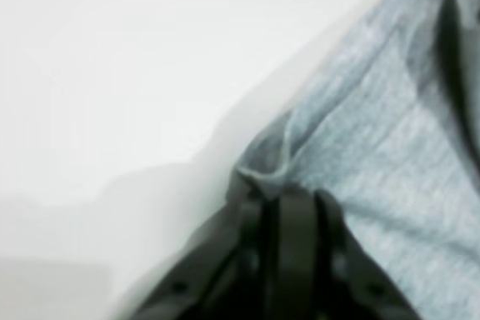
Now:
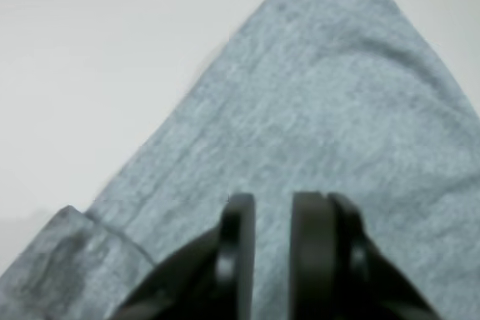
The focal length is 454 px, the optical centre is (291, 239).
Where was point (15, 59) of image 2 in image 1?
out of view
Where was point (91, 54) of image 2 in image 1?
out of view
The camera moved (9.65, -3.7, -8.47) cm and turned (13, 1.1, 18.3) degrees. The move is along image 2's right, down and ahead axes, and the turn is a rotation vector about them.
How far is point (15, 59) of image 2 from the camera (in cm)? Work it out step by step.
Same point in image 1: out of view, so can't triangulate
Estimated depth ≈ 22.5 cm
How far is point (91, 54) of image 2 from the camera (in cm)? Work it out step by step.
Same point in image 1: out of view, so can't triangulate
Estimated depth ≈ 24.1 cm
